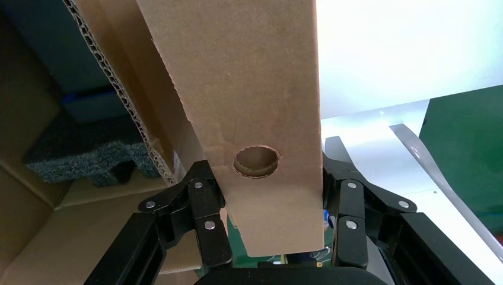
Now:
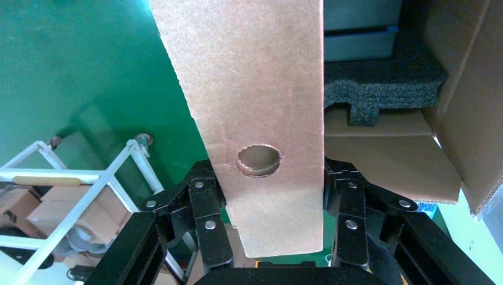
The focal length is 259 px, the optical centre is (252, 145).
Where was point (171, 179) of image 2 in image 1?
hidden
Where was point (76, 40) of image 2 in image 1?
out of view
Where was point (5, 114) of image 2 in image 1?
out of view
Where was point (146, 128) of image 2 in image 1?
hidden
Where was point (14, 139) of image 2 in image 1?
out of view
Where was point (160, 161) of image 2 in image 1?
hidden
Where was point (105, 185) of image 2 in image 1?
out of view
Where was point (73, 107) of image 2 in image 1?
out of view
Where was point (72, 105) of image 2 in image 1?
out of view
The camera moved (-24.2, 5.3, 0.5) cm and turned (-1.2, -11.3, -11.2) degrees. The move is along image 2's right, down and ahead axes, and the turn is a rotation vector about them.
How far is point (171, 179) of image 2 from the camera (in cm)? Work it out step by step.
Same point in image 1: hidden, so can't triangulate
Depth by eye ≈ 176.9 cm
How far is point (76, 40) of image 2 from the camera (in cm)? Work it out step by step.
Same point in image 1: out of view, so can't triangulate
Depth by eye ≈ 118.0 cm
